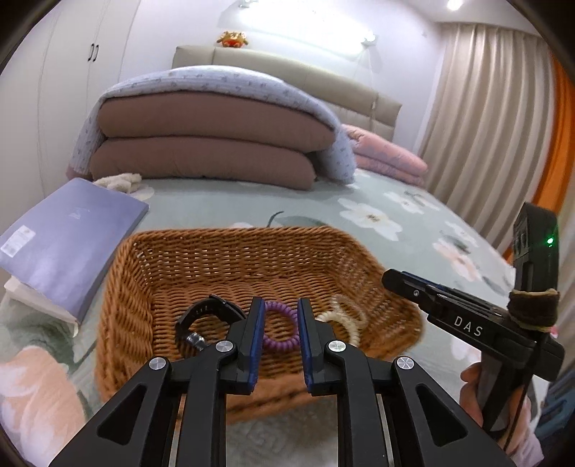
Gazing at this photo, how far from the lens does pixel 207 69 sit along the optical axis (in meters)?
0.380

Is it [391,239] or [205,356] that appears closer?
[205,356]

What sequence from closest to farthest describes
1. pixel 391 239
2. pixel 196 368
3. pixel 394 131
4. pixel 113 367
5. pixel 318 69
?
pixel 196 368, pixel 113 367, pixel 391 239, pixel 318 69, pixel 394 131

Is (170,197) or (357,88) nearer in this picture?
(170,197)

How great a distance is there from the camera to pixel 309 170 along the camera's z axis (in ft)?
1.903

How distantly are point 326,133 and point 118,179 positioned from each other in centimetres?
52.4

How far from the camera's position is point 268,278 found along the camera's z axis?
0.272 meters

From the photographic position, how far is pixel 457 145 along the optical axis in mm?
1349

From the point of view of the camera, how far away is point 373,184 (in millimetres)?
913

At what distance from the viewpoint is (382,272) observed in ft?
0.800

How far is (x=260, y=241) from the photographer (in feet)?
0.850

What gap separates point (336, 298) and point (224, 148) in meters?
0.419

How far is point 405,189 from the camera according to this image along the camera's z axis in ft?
3.592

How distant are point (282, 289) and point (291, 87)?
1.631 feet

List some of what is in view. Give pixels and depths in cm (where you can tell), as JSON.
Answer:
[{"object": "pale blue quilt", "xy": [203, 80], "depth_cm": 37.5}, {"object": "metal buckle", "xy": [196, 341], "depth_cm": 13.7}, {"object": "purple spiral coil hair tie", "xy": [279, 329]}, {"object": "brown woven wicker basket", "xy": [223, 251], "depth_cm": 24.4}]

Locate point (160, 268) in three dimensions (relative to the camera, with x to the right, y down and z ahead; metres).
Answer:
(-0.135, 0.025, 0.217)

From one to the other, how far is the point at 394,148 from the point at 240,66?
1145 millimetres

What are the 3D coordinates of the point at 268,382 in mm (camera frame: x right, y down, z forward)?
(-9, 87, 123)
